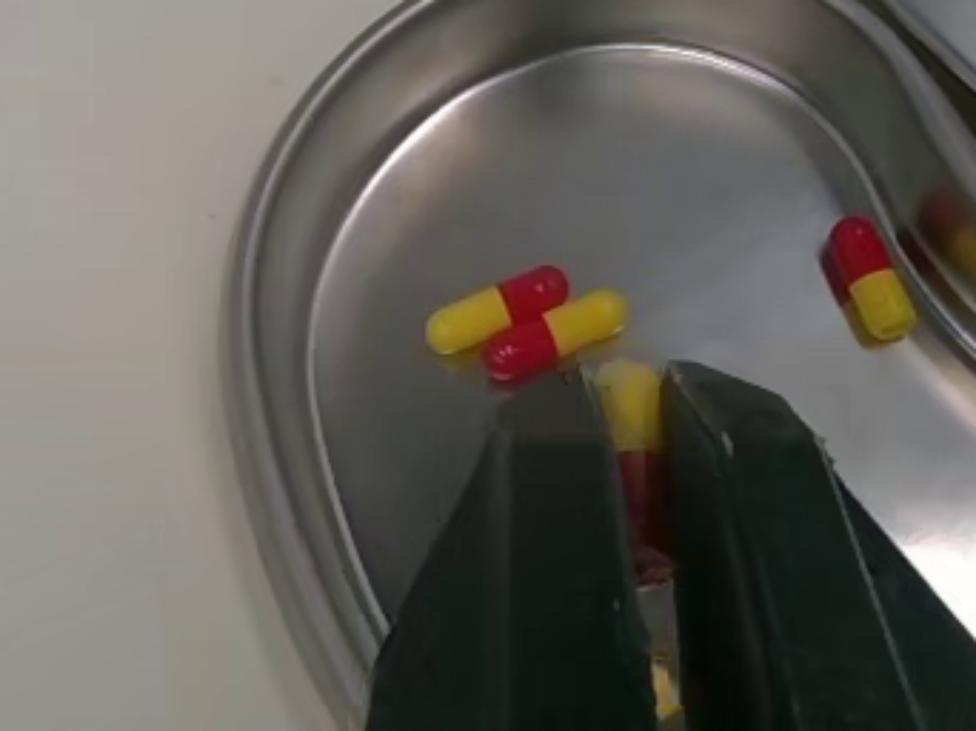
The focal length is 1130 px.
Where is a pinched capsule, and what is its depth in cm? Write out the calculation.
Position in the image: (489, 309)
Endpoints: (430, 340), (564, 276)
Apparent size = √((564 - 430)² + (340 - 276)²) = 148 px
True size ≈ 2.2 cm
Depth = focal length × true size / apparent size = 1130 × 2.2 / 148 = 16.8 cm
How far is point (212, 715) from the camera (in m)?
0.152
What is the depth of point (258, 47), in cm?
20.8
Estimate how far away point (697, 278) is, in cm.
17.4
